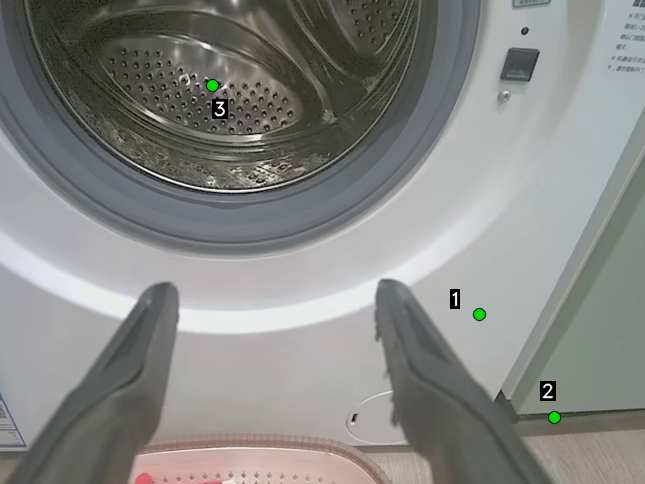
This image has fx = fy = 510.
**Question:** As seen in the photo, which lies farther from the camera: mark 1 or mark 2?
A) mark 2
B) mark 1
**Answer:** A)

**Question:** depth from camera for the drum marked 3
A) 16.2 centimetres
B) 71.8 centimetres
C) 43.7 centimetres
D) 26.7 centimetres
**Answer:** B)

